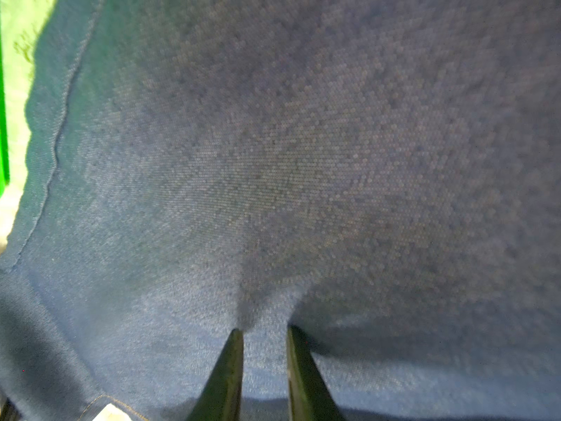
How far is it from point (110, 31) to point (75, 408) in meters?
0.291

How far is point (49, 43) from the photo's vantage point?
0.081m

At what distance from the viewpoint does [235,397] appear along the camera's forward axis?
73 mm

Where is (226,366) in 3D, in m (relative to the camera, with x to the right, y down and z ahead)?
(-0.017, 0.045, 0.073)

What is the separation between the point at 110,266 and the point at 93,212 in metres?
0.029

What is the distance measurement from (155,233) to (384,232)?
0.287 feet

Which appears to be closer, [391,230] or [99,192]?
[391,230]

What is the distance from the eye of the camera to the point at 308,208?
0.071 metres

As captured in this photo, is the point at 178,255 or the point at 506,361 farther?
the point at 178,255

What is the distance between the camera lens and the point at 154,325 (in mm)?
125

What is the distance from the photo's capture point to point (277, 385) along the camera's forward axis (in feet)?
0.340

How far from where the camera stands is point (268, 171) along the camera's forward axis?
71 mm

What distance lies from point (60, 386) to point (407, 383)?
287 millimetres

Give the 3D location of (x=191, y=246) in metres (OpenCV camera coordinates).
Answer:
(-0.036, 0.014, 0.094)

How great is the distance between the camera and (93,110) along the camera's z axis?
0.084 meters

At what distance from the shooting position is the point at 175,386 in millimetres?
142

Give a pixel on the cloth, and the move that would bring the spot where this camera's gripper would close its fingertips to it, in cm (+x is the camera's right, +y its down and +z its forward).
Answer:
(309, 181), offset (1.6, -5.7, -2.7)

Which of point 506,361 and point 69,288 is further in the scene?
point 69,288
